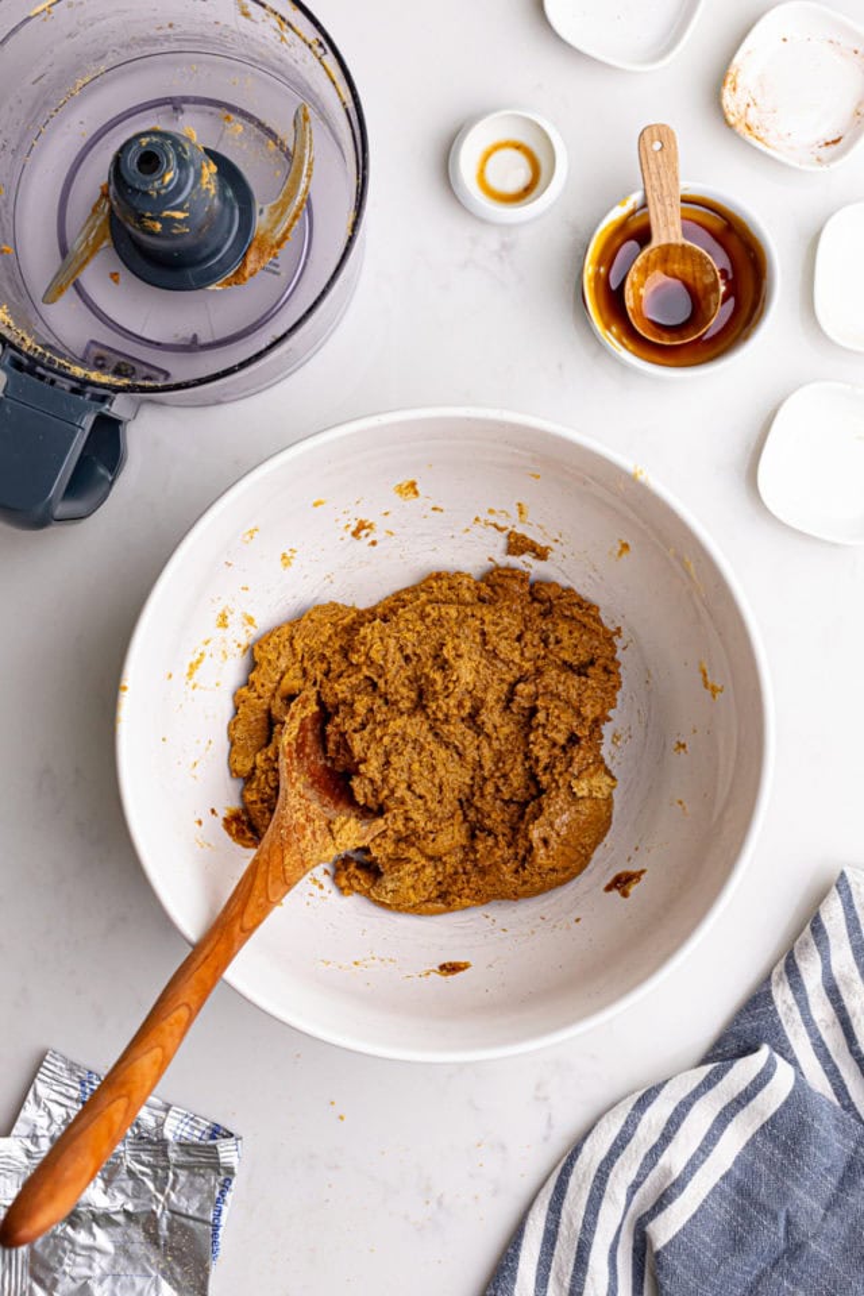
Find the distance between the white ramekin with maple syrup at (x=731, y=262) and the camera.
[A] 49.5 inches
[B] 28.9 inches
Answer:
B
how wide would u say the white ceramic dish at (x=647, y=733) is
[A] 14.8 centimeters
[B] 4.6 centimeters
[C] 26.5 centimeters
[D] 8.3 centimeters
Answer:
C
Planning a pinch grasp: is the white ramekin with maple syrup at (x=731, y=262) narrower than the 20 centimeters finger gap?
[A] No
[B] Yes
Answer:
B
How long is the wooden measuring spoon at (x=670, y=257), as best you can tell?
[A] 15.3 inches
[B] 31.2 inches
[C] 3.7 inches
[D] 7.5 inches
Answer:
C
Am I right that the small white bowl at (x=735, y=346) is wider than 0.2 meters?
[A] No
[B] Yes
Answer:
A
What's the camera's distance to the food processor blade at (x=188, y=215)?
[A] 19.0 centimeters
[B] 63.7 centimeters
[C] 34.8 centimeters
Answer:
B
